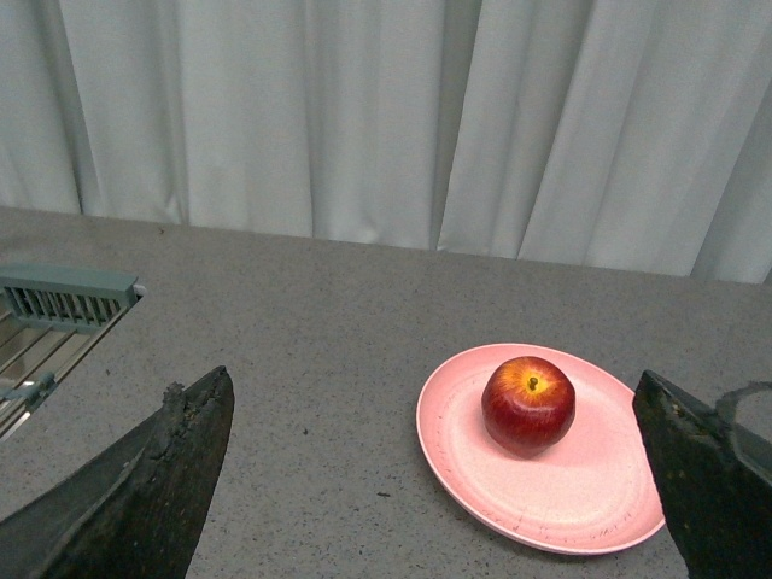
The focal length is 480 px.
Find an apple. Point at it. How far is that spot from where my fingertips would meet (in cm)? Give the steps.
Where the fingertips would meet: at (434, 384), depth ≈ 10.2 cm
Apple: at (528, 397), depth ≈ 39.8 cm
Ahead = object depth - fingertip depth = 39.8 - 10.2 = 29.6 cm
Right of the fingertips ≈ 10.9 cm
Down from the fingertips ≈ 6.5 cm
Straight-line distance = √(ahead² + right² + down²) = √(29.6² + 10.9² + 6.5²) = 32.2 cm
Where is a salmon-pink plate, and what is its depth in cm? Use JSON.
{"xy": [580, 499], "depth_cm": 39.6}
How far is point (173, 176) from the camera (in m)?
0.775
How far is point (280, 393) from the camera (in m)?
0.485
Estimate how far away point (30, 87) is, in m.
0.700
